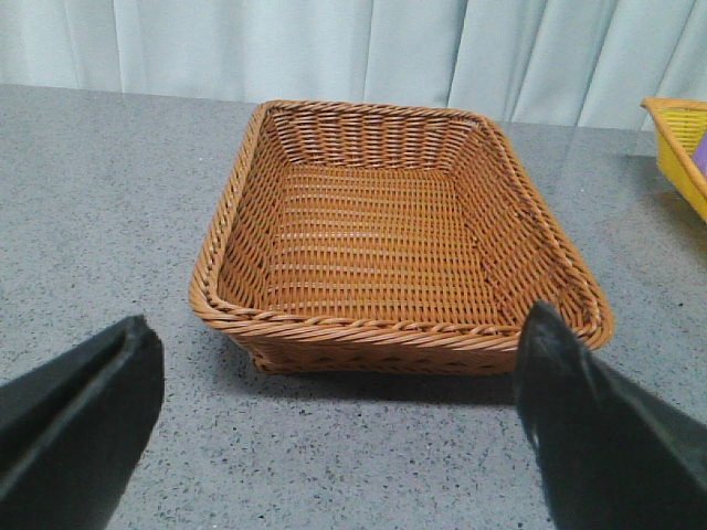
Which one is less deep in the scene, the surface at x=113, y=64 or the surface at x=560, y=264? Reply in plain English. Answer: The surface at x=560, y=264 is closer to the camera.
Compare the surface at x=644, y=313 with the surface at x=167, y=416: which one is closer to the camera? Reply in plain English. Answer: The surface at x=167, y=416 is nearer.
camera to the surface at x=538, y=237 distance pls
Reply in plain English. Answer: The depth is 0.388 meters.
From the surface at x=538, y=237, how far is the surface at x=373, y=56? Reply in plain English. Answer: Roughly 0.407 meters in a straight line.
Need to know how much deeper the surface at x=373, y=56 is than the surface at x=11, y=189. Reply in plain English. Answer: About 0.212 meters.
